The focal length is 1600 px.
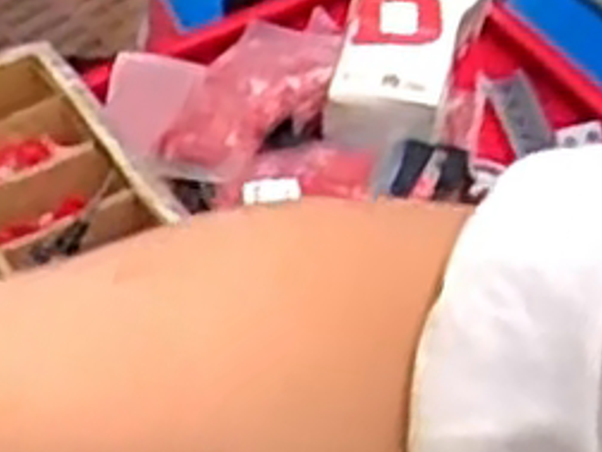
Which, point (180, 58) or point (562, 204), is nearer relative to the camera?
point (562, 204)

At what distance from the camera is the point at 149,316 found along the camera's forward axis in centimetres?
33.1

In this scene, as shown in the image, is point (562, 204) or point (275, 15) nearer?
point (562, 204)

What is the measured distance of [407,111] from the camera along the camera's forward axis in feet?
3.959

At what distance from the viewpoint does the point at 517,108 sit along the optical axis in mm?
1312

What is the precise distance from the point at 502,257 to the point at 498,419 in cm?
3.5

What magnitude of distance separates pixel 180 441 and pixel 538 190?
98 millimetres

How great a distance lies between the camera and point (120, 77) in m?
1.273

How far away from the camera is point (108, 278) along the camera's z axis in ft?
1.096

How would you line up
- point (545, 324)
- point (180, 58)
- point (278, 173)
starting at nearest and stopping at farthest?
1. point (545, 324)
2. point (278, 173)
3. point (180, 58)

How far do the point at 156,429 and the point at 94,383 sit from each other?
16mm

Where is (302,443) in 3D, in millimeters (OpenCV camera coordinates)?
(0, 46, 338)

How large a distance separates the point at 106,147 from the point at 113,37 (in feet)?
2.252

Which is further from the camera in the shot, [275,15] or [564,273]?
[275,15]

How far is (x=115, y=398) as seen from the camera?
1.038 feet

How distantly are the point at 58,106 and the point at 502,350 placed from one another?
86.7 centimetres

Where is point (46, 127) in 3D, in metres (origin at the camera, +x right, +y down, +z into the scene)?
(-0.186, -0.072, 1.166)

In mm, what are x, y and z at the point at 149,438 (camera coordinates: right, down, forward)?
(-30, 42, 318)

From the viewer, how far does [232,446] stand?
329 millimetres

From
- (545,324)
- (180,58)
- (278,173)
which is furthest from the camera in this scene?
(180,58)

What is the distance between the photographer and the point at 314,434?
1.111 ft

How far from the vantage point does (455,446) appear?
0.337 m

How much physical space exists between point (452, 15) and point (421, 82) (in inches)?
3.34
